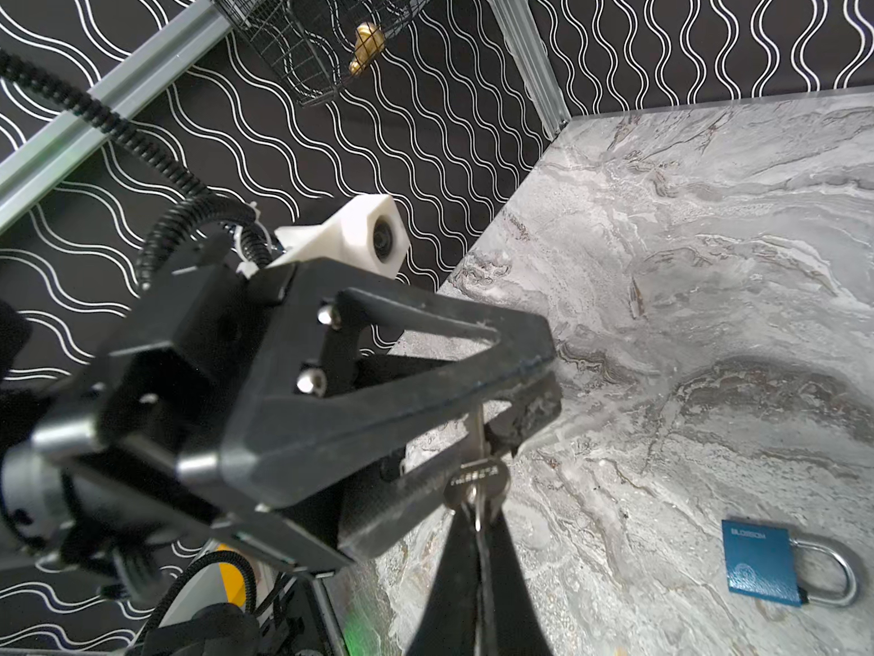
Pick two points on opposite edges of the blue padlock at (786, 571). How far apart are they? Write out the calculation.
Physical size ≈ 3.9 cm
Endpoints: (780, 602), (794, 535)
Size in the image = sqrt((794 - 780)^2 + (602 - 535)^2) = 68 px
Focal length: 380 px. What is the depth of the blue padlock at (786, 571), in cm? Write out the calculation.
Distance from the camera = focal length * physical size / size in the image = 380 * 3.9 / 68 = 21.8 cm
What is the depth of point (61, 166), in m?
0.341
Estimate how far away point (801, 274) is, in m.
0.319
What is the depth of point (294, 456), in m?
0.081
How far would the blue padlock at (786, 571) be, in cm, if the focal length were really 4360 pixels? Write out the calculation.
Distance from the camera = focal length * physical size / size in the image = 4360 * 3.9 / 68 = 250.1 cm
